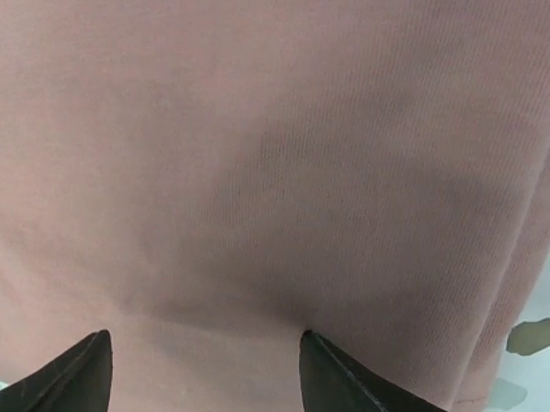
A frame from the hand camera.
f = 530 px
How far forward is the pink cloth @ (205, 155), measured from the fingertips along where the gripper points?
3.3 cm
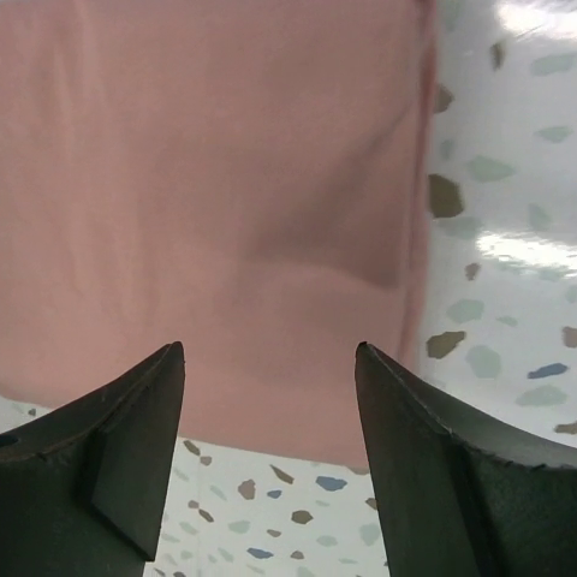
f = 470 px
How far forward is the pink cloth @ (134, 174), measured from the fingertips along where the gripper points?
8.3 cm
